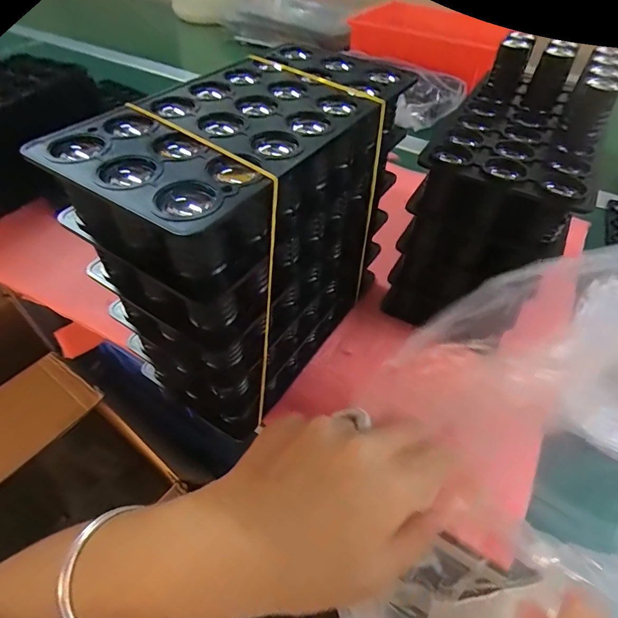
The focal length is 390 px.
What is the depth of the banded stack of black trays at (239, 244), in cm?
25.9
